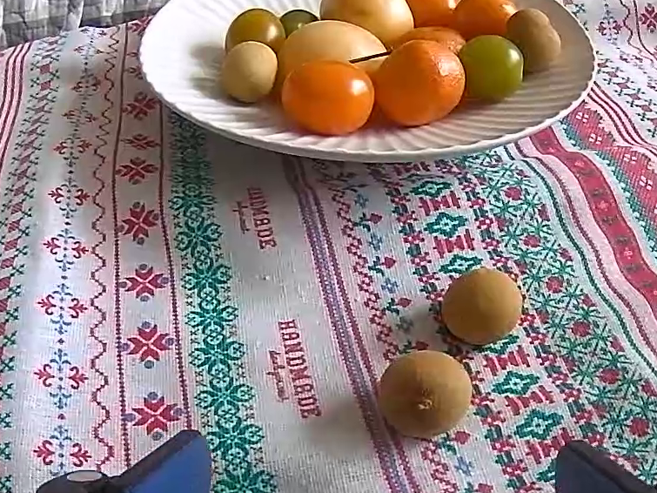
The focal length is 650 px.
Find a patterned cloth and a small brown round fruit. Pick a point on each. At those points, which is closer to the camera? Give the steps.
Patterned cloth: pixel (2, 274), depth ≈ 21.8 cm
Small brown round fruit: pixel (423, 392), depth ≈ 17.9 cm
Comparison: 17.9 < 21.8
Closer: small brown round fruit
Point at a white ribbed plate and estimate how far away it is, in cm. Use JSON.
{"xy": [181, 46], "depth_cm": 27.8}
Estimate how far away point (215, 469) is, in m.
0.181
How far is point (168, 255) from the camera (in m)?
0.235
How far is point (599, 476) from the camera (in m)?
0.116
